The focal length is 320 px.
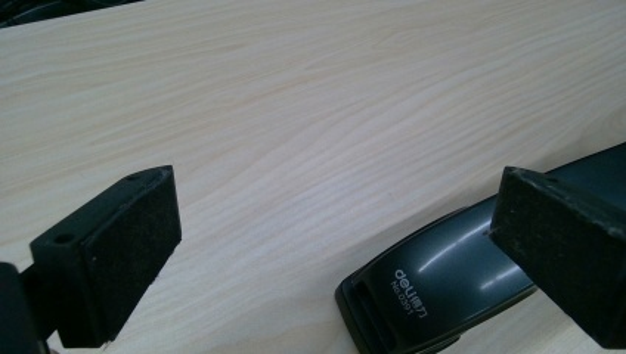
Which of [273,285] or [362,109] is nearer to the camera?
[273,285]

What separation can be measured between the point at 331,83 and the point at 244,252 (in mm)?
162

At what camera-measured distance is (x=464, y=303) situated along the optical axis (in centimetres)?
14.0

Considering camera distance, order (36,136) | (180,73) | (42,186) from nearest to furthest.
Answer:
(42,186)
(36,136)
(180,73)

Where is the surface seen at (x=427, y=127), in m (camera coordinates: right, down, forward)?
(0.092, -0.039, 0.252)

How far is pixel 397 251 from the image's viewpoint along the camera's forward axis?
0.16m

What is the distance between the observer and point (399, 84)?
0.914 ft

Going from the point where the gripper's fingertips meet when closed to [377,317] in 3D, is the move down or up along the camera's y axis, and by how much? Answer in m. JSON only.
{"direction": "down", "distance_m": 0.062}

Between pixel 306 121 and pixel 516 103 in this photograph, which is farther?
pixel 516 103

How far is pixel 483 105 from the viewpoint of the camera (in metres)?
0.27

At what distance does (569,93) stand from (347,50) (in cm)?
20.4

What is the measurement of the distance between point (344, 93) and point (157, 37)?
7.26 inches

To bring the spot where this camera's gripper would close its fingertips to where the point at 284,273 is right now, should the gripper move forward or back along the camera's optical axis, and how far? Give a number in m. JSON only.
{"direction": "forward", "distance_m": 0.070}

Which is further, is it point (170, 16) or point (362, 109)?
point (170, 16)

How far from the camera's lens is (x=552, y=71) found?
304mm

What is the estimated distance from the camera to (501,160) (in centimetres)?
23.8

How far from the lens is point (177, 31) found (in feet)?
0.99

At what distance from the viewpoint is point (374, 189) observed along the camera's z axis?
0.22 meters

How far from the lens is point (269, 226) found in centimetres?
19.8

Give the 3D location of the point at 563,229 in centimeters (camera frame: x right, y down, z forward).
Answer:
(5.5, 1.2, 7.0)

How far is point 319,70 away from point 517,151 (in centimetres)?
17.3

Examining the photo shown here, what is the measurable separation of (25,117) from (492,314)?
32.6cm

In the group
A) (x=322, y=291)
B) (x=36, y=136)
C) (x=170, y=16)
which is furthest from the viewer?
(x=170, y=16)

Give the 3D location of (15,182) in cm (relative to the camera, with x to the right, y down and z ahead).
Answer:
(-19.2, 0.4, 20.6)

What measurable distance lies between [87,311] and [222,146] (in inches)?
6.96

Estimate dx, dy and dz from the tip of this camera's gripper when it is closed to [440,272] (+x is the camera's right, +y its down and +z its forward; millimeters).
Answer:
(49, 38, 34)

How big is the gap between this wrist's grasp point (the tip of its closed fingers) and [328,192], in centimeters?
10.1
